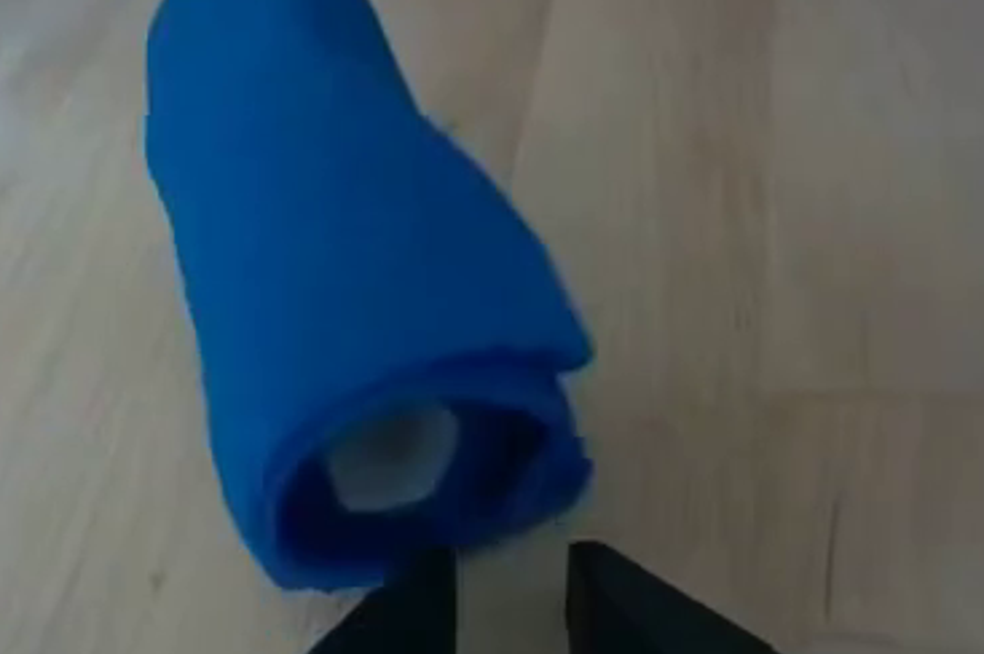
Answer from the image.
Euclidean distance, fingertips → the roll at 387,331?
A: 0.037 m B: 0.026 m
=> A
